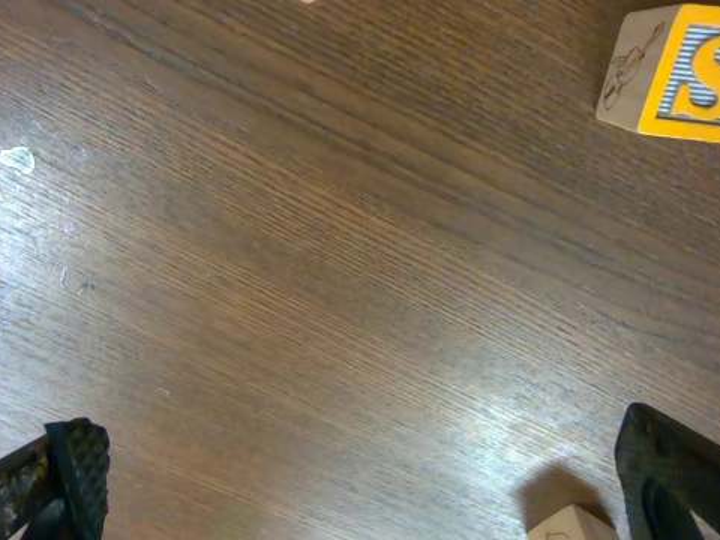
How far off are the gripper fingertips from the block located at (701, 62)? Measure in millimeters.
Answer: approximately 123 millimeters
